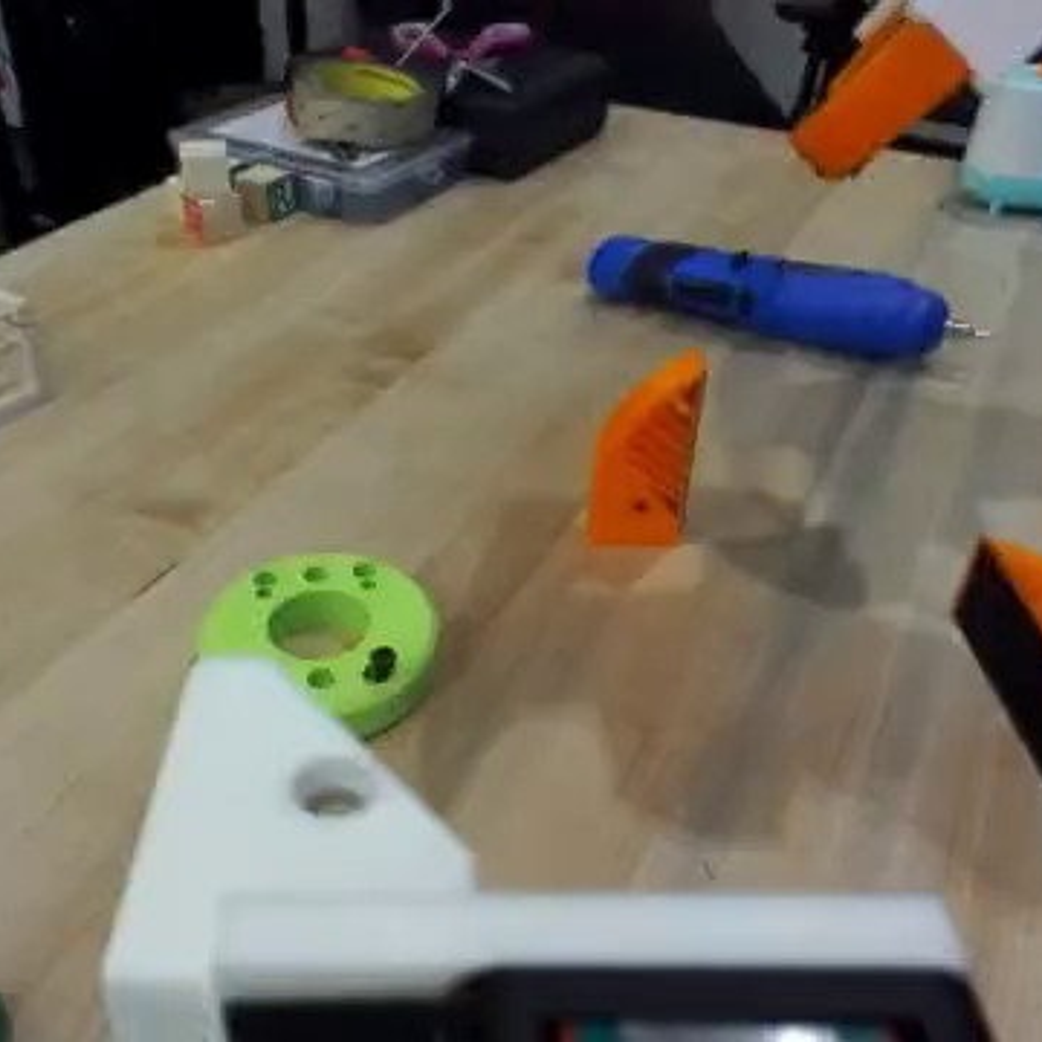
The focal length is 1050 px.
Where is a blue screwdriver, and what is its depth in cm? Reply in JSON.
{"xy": [858, 314], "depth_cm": 57.1}
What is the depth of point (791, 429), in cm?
53.4
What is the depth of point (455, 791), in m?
0.352
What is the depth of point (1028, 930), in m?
0.315
